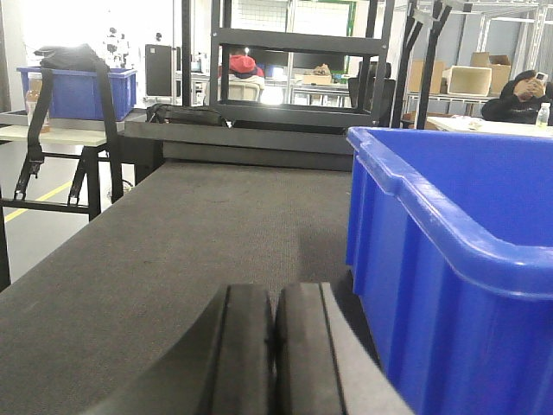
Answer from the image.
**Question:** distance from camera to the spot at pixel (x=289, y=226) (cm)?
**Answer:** 65.9 cm.

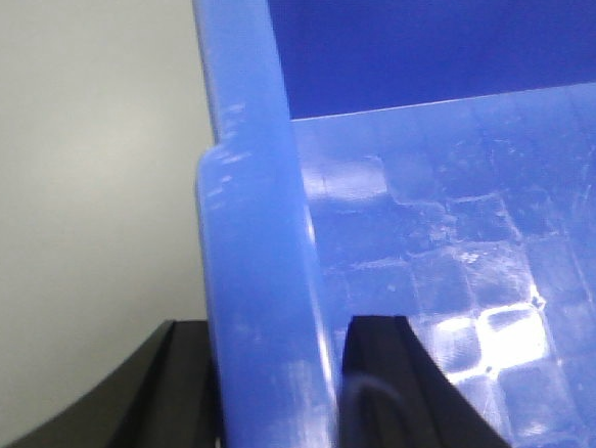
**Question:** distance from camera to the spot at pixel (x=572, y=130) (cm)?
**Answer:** 30.7 cm.

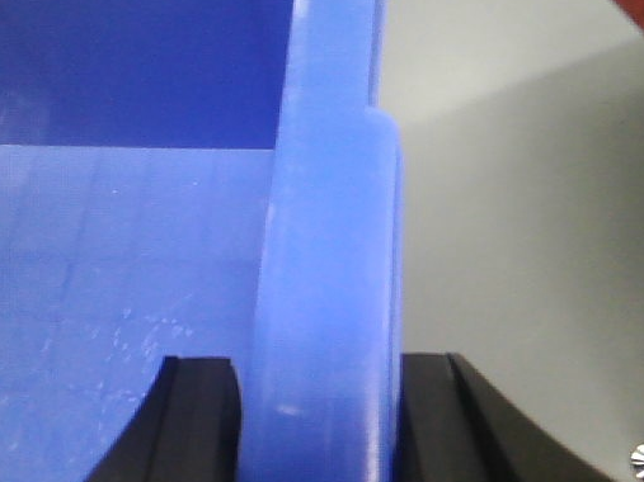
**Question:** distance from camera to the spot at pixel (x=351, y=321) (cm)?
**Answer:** 10.6 cm.

